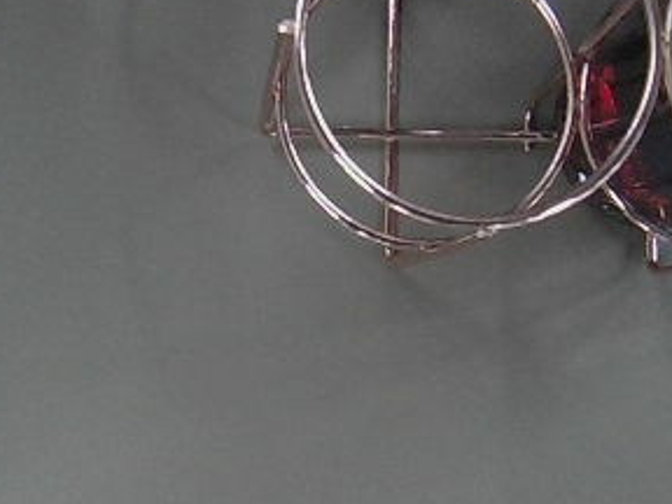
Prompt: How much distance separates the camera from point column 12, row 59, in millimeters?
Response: The camera is 359 mm from point column 12, row 59.

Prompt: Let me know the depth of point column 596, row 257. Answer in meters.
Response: It's roughly 0.376 m from the lens.

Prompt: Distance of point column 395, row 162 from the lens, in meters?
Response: It's roughly 0.369 m from the lens.

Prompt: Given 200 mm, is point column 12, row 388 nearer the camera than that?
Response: No.

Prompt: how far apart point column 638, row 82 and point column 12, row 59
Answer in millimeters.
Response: ~196 mm

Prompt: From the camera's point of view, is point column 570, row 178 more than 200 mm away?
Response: Yes.

